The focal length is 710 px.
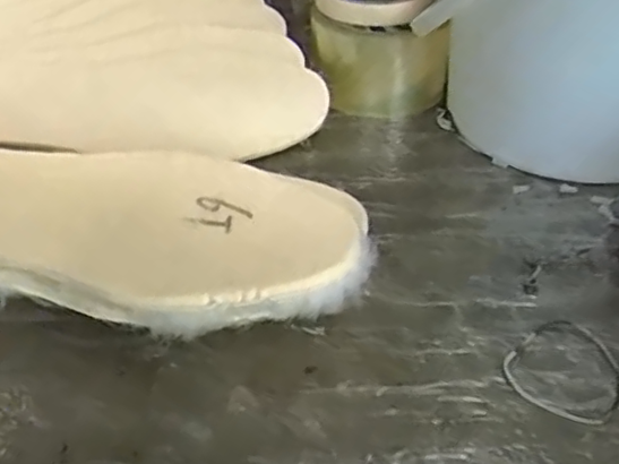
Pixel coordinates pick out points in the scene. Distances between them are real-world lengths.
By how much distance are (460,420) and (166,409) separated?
13.4cm

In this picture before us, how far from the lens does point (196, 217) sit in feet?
1.159

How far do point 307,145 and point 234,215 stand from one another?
15.4 centimetres

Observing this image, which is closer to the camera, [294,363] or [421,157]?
[294,363]

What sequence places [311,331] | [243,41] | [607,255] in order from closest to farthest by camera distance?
1. [311,331]
2. [607,255]
3. [243,41]

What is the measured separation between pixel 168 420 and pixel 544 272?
21.7cm

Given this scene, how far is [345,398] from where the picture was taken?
1.081ft

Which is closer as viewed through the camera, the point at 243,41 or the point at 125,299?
the point at 125,299

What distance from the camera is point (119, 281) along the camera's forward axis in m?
0.324

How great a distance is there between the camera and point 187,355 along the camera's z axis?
0.349 metres

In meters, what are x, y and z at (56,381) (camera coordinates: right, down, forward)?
(-0.119, 0.070, 0.338)

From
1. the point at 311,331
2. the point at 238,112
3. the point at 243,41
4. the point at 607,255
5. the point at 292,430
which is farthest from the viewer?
the point at 243,41

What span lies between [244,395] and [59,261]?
0.105m

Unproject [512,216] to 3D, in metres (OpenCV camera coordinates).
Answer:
(0.125, -0.009, 0.434)

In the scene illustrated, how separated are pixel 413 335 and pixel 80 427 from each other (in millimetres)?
164

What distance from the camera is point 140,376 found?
13.50 inches

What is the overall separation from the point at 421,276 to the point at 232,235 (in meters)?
0.115

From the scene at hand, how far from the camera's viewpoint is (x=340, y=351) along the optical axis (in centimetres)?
35.3

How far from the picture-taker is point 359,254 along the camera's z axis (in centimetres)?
32.9

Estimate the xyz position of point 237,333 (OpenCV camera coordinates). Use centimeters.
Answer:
(-3.6, 5.0, 35.6)

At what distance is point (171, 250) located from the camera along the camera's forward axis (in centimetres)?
34.0

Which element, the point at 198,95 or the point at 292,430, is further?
the point at 198,95

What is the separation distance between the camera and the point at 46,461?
30.8cm
